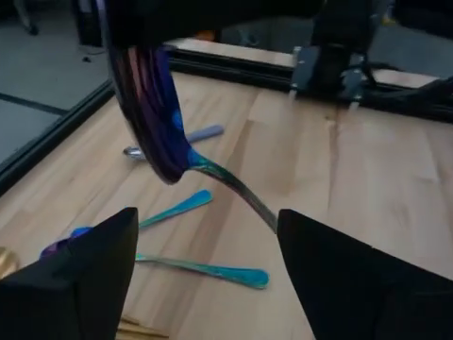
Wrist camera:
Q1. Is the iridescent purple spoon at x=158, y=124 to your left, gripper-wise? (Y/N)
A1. Y

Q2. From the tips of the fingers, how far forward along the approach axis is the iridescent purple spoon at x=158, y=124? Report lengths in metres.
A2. About 0.005 metres.

